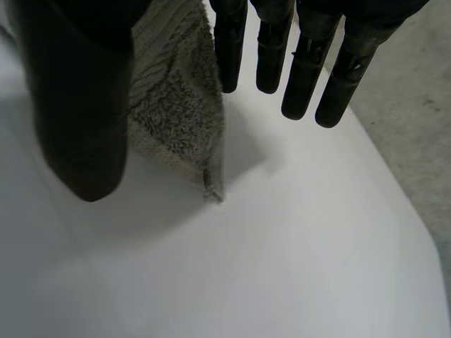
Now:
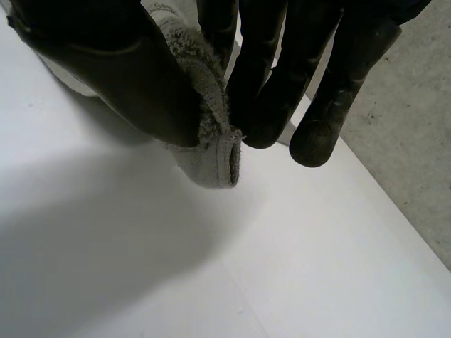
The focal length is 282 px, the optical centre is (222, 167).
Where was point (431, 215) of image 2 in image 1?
[398, 137]
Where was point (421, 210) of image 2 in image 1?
[388, 131]
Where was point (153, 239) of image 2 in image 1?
out of view
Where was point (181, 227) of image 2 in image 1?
out of view
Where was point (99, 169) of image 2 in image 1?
out of view
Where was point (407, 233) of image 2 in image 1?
[369, 152]
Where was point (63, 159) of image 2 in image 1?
out of view
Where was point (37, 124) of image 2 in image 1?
out of view
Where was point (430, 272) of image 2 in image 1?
[385, 191]
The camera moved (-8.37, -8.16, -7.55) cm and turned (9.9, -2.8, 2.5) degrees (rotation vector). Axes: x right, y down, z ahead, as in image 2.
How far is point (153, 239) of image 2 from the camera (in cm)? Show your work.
Same point in image 1: out of view, so can't triangulate
Depth by eye ≈ 15.8 cm
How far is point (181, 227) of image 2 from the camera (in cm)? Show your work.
Same point in image 1: out of view, so can't triangulate
Depth by eye ≈ 17.7 cm
